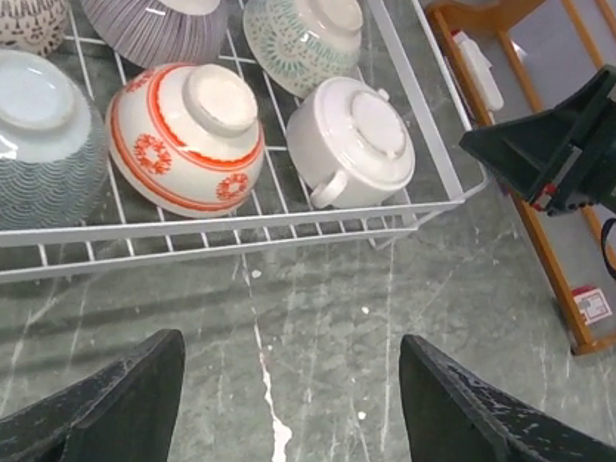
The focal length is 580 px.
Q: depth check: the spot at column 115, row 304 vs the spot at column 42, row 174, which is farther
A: The spot at column 115, row 304.
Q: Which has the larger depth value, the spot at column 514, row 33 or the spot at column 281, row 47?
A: The spot at column 514, row 33.
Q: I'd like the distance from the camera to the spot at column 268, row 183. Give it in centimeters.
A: Approx. 48.8 centimeters.
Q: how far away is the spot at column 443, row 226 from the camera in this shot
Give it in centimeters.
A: Approx. 63.8 centimeters.
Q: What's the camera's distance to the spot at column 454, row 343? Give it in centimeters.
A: Approx. 56.5 centimeters.
